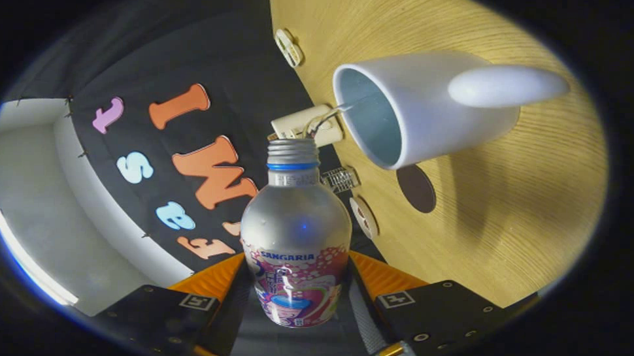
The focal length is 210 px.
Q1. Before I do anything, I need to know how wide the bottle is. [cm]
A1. It's about 5.7 cm across.

